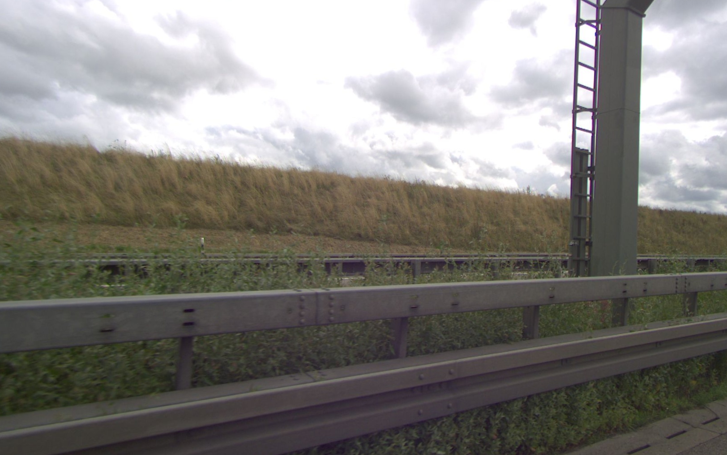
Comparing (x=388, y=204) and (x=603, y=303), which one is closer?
(x=603, y=303)

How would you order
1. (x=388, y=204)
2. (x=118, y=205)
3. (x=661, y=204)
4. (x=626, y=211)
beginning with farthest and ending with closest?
(x=661, y=204) > (x=388, y=204) > (x=118, y=205) > (x=626, y=211)

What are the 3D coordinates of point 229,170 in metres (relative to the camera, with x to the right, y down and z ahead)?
(-8.19, -3.35, 26.89)

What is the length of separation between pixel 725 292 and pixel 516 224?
31208mm

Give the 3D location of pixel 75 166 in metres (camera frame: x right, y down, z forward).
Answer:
(-14.54, -2.93, 22.18)

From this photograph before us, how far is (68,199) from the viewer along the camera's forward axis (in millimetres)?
19971

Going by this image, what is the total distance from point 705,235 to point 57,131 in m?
63.8

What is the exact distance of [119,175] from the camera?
74.6 ft

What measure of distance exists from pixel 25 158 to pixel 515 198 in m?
36.4

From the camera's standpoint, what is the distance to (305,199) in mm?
27490

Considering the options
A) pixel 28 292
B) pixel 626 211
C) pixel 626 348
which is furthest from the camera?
pixel 626 211

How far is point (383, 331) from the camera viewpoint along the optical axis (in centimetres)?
287

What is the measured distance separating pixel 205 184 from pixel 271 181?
4.09 metres

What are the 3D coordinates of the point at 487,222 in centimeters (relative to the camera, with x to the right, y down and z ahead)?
(971, -37, 3457)

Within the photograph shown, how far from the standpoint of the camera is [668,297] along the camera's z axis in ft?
15.8

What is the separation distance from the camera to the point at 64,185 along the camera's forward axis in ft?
68.4

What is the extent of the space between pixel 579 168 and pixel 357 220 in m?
21.6

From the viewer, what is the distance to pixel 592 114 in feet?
18.9

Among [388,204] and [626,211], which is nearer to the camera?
[626,211]

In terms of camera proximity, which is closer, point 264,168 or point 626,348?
point 626,348

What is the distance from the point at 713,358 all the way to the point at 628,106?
3.00m

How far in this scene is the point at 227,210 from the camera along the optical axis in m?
23.6

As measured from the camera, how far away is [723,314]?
455 centimetres
